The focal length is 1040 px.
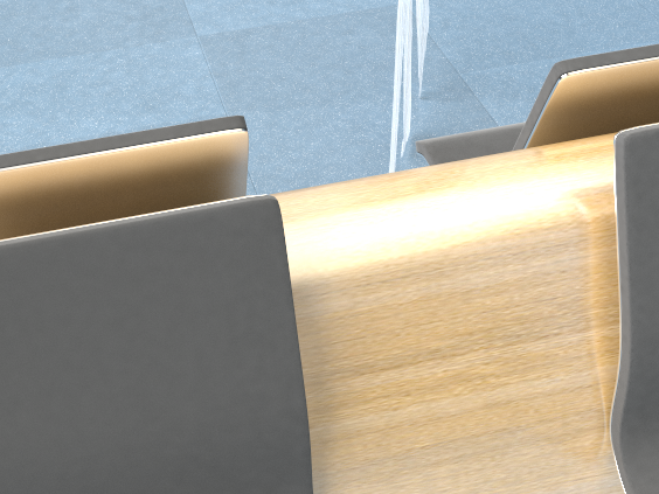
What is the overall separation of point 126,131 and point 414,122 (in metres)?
0.85

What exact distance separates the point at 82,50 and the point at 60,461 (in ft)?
7.49

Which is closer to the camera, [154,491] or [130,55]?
[154,491]

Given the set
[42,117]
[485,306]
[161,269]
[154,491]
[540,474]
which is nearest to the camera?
[161,269]

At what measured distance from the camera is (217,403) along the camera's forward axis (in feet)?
4.57

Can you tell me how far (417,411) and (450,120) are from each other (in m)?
1.62

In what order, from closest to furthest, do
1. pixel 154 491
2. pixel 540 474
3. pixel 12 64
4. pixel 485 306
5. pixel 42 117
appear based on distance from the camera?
1. pixel 154 491
2. pixel 485 306
3. pixel 540 474
4. pixel 42 117
5. pixel 12 64

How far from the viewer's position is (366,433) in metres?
1.55

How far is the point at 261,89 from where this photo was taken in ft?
10.5

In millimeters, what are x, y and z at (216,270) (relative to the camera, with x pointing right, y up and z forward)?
(-146, -30, 1336)

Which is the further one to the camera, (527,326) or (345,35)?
(345,35)

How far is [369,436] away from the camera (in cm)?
155

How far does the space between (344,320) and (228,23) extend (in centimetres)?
224

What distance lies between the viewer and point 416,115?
3.07 m

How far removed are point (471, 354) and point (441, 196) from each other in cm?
24

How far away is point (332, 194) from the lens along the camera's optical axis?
4.94 ft

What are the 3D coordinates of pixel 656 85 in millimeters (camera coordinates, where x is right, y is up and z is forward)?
(507, 253, 1664)

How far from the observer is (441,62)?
3295 millimetres

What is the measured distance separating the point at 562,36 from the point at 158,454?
244 centimetres

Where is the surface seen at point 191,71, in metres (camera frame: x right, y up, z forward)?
(-0.44, 0.56, 3.27)

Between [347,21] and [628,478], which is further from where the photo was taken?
[347,21]

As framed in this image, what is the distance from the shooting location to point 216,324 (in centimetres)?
136

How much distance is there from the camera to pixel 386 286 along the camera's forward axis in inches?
58.2
